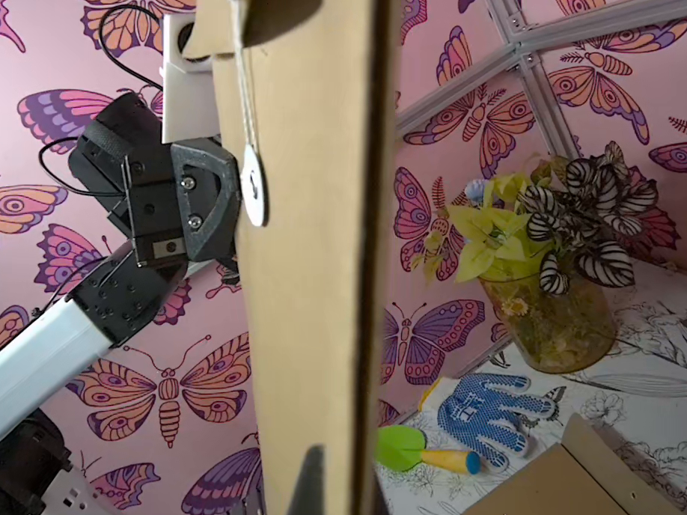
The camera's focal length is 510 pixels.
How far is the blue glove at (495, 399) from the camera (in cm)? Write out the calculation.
Real size ≈ 12.5 cm
Edge pixels: (462, 442), (514, 375)
Size in the image = √((514 − 462)² + (442 − 375)²) = 85 px
Distance = focal length × real size ÷ size in the image = 510 × 12.5 ÷ 85 = 75.0 cm
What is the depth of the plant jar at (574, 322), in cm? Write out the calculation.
Real size ≈ 15.2 cm
Edge pixels: (507, 326), (615, 321)
Size in the image = √((615 − 507)² + (326 − 321)²) = 108 px
Distance = focal length × real size ÷ size in the image = 510 × 15.2 ÷ 108 = 71.8 cm
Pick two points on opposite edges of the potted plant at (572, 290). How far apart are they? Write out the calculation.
Real size ≈ 27.7 cm
Edge pixels: (538, 164), (592, 363)
Size in the image = √((592 − 538)² + (363 − 164)²) = 206 px
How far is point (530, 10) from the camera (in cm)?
81.6
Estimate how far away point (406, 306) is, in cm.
88.7
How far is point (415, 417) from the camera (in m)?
0.816
